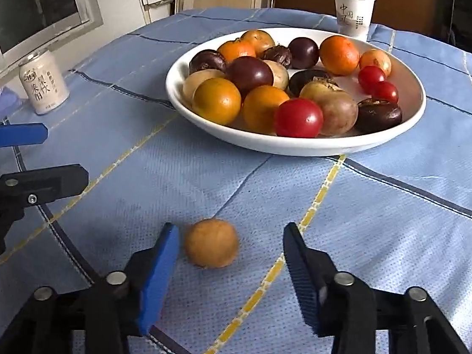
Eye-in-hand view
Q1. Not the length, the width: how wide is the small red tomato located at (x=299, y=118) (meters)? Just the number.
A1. 0.031

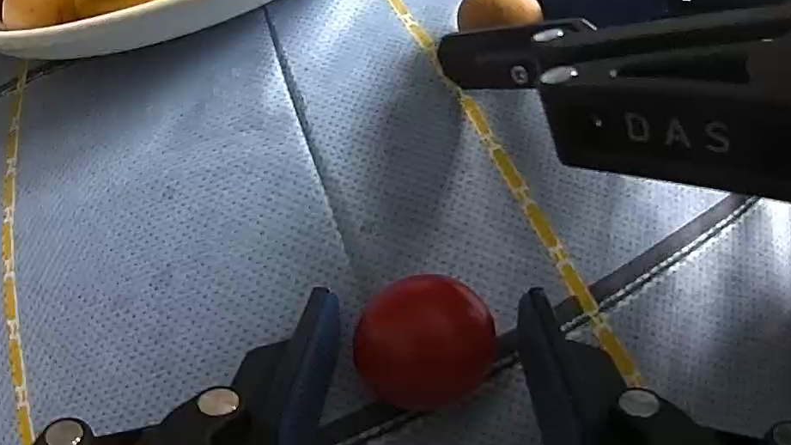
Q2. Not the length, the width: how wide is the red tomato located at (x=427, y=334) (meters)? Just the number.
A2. 0.030

